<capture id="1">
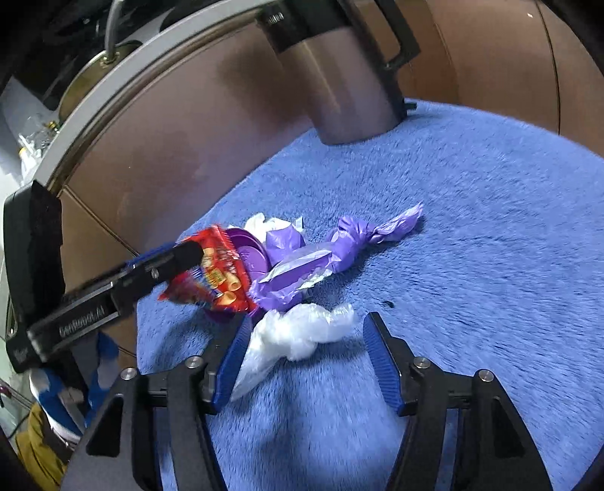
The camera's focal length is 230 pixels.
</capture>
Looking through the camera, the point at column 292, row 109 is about 0.397 m away.
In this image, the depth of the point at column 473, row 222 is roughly 0.140 m.
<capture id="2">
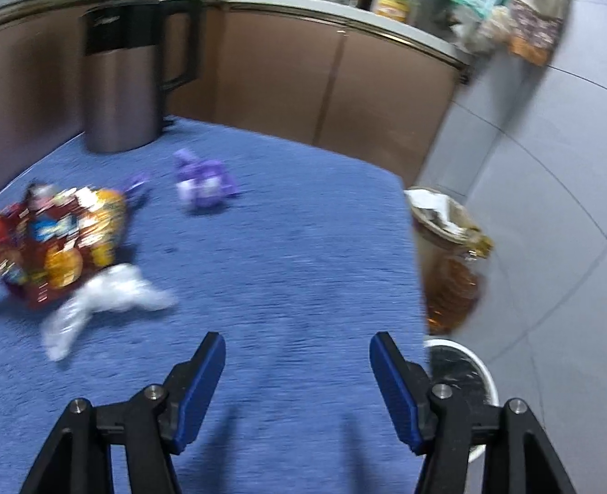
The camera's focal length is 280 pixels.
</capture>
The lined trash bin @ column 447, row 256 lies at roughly 0.745 m from the camera.
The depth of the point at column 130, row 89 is 0.298 m.
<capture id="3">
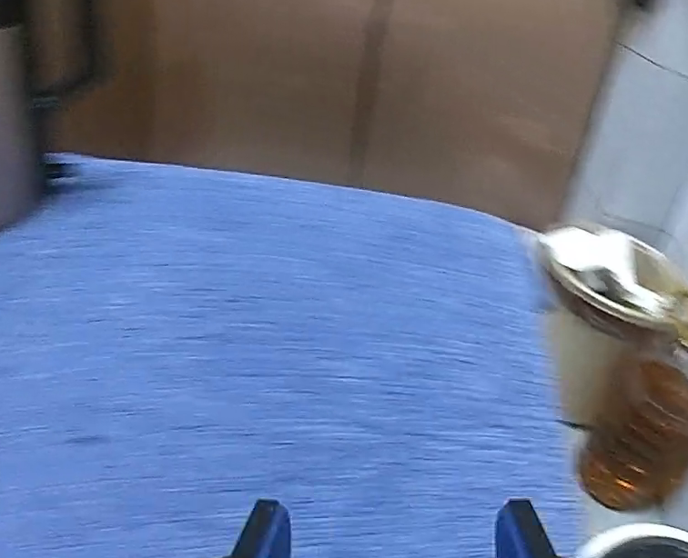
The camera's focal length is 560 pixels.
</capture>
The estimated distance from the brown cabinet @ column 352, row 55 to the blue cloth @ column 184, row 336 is 0.843 m.
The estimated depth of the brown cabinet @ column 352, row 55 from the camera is 1.013 m.
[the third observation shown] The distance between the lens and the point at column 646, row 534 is 0.441 m.
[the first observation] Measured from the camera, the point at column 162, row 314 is 0.266 m away.
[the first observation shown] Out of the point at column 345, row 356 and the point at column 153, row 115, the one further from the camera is the point at column 153, row 115.
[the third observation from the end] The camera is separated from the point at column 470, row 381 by 0.062 m.
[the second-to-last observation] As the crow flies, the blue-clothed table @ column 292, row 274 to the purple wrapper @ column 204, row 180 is 0.130 m.
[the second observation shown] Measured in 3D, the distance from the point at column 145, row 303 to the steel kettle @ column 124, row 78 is 0.331 m.
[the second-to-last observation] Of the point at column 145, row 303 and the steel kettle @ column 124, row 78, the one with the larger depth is the steel kettle @ column 124, row 78.
